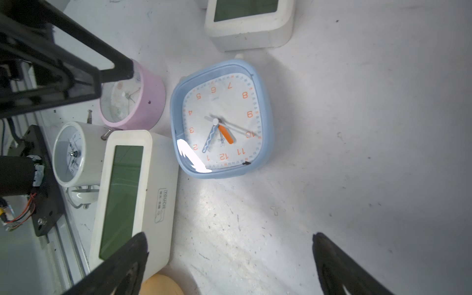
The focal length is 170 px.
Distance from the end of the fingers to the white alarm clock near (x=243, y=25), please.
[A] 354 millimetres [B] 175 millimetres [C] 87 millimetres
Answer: B
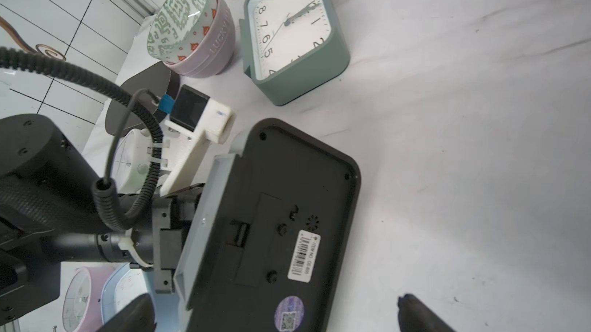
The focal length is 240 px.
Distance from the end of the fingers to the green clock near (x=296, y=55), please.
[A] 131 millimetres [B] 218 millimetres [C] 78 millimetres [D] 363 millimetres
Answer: B
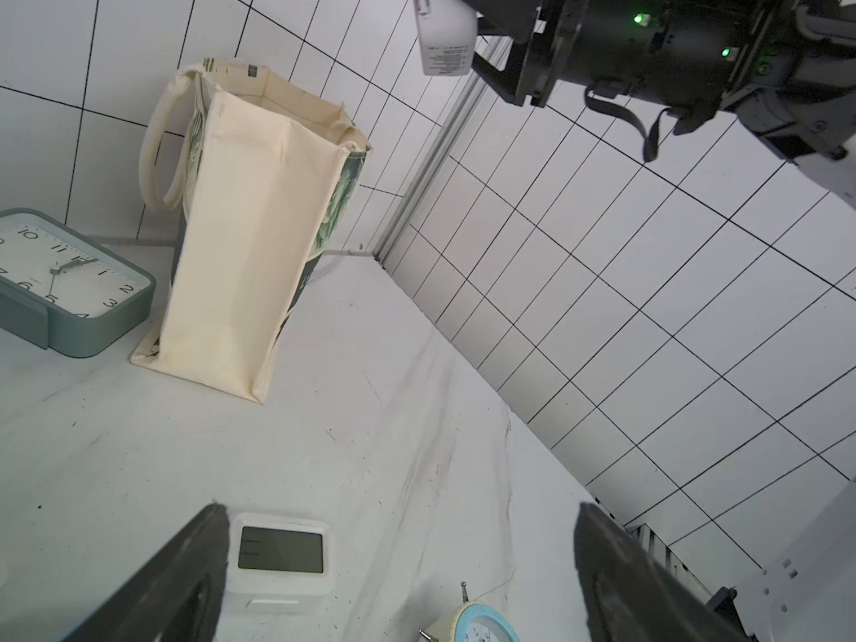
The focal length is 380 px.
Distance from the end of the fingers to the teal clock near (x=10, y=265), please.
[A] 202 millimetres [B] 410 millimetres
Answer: B
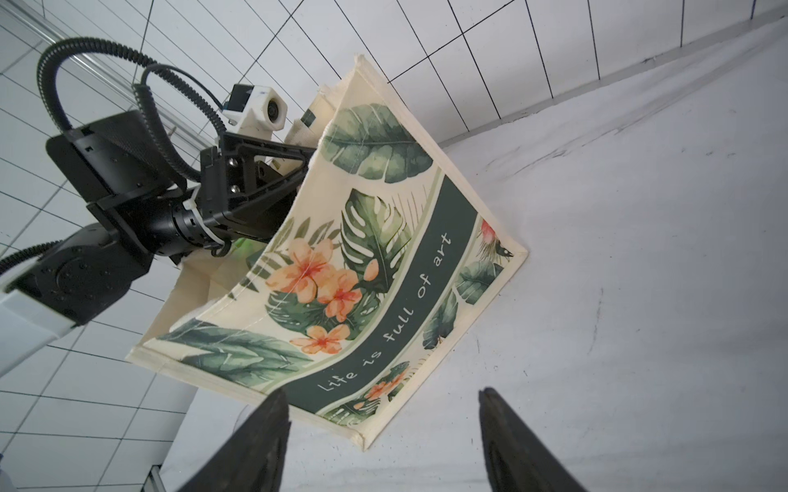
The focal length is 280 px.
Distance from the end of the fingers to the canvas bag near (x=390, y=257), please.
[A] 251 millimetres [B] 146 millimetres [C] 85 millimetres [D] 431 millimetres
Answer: B
